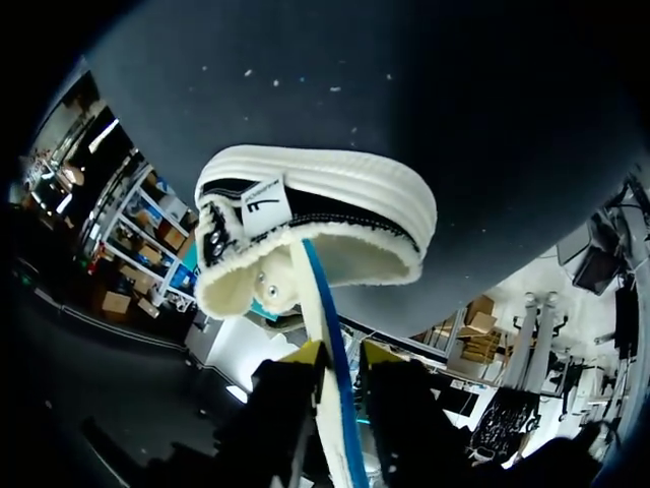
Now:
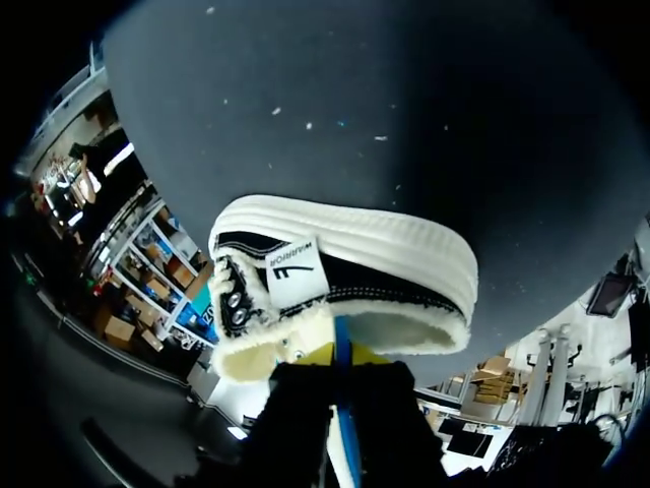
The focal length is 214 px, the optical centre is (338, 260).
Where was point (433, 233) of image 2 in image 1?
[386, 167]
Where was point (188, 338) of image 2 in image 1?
[182, 299]
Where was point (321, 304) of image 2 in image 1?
[284, 229]
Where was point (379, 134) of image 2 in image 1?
[333, 85]
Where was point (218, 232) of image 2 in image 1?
[203, 182]
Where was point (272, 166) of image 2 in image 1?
[247, 118]
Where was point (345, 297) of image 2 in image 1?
[304, 221]
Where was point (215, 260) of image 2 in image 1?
[200, 208]
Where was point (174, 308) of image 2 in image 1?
[167, 272]
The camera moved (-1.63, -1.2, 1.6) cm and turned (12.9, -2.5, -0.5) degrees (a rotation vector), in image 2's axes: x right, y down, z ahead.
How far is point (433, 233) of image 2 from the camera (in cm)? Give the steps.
In image 1: (386, 167)
Lens distortion: too large to triangulate
Depth ≈ 10.1 cm
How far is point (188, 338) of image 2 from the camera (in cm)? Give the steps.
In image 1: (182, 299)
Lens distortion: too large to triangulate
Depth ≈ 302.7 cm
